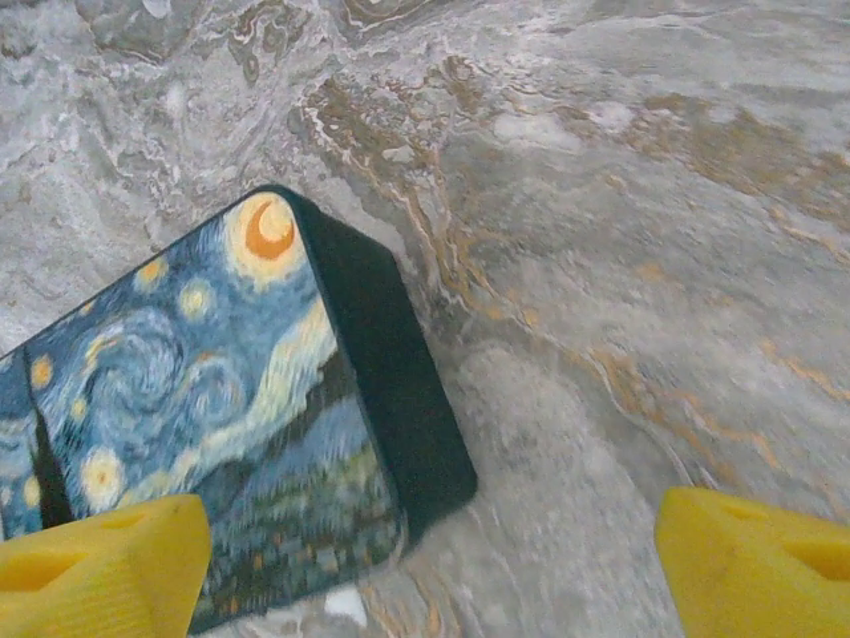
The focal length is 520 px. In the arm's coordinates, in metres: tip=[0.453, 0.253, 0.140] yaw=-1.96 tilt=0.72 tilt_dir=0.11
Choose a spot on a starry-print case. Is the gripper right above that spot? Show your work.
Starry-print case: at (253, 372)
Going straight down, the gripper lands at: (551, 458)
Gap right in the image ≈ -0.079 m
Gap up in the image ≈ 0.032 m
Image right, in the arm's axes = (cos(yaw), sin(yaw)) = (cos(-1.96), sin(-1.96)) = (-0.379, -0.925)
Image up, in the arm's axes = (-sin(yaw), cos(yaw)) = (0.925, -0.379)
Move = gap right × image right + gap up × image up = -0.079 × (-0.379, -0.925) + 0.032 × (0.925, -0.379) = (0.060, 0.061) m
Goal = tip + move = (0.453, 0.253) + (0.060, 0.061) = (0.513, 0.314) m
Distance to move = √(0.060² + 0.061²) = 0.086 m
Lined up (within 0.02 m)? 0.086 ≥ 0.02, so no
